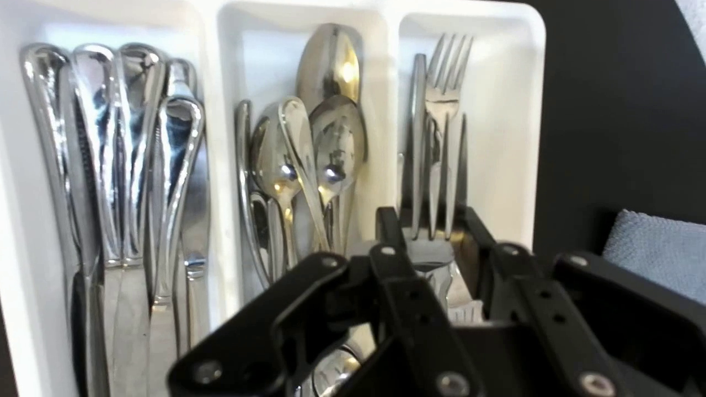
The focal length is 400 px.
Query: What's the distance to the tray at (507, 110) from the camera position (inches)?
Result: Roughly 10.4 inches.
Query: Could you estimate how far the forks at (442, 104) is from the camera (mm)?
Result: 274 millimeters.
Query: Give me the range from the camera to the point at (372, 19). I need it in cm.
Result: About 22.4 centimeters from the camera.
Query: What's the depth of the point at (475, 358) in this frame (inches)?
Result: The point at (475, 358) sits about 3.4 inches away.
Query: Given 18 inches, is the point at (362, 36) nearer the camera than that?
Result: yes
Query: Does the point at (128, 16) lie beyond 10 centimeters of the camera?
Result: yes
